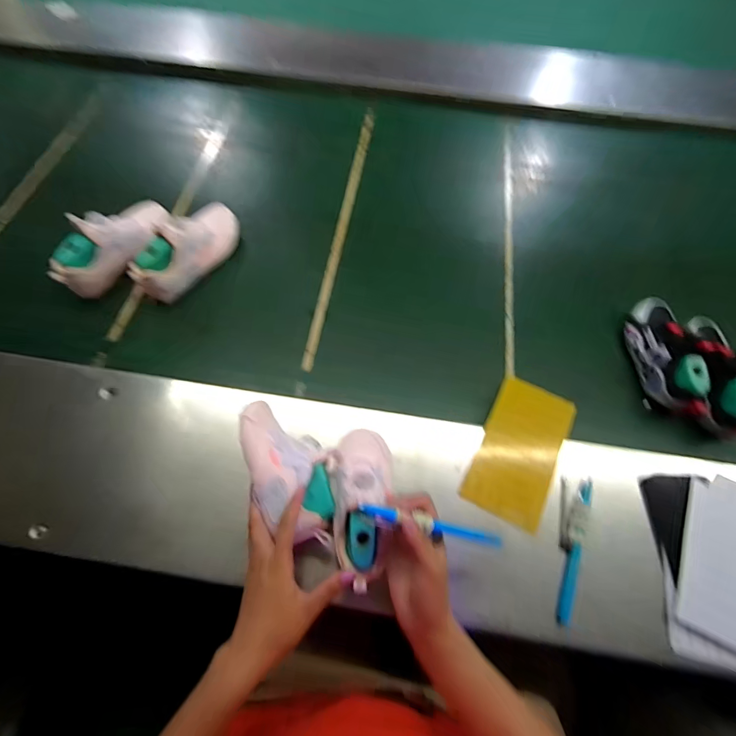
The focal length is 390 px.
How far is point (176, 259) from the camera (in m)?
0.621
